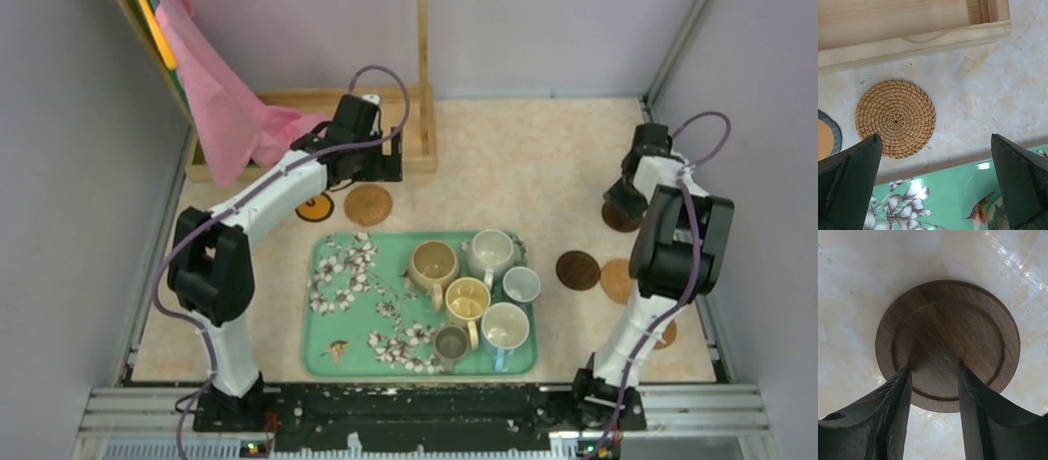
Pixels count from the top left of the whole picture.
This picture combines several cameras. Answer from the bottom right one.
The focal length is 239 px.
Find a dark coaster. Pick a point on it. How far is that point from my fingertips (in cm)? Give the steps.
Where the fingertips would meet: at (935, 374), depth ≈ 14.9 cm
Dark coaster: at (947, 334), depth ≈ 14.4 cm
Forward = object depth - fingertip depth = 14.4 - 14.9 = -0.5 cm
Right of the fingertips ≈ 0.8 cm
Down from the fingertips ≈ -2.5 cm
Total distance = √(forward² + right² + down²) = √((-0.5)² + 0.8² + (-2.5)²) = 2.7 cm
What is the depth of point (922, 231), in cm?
12.8
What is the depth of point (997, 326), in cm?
14.0
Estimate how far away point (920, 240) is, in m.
0.130
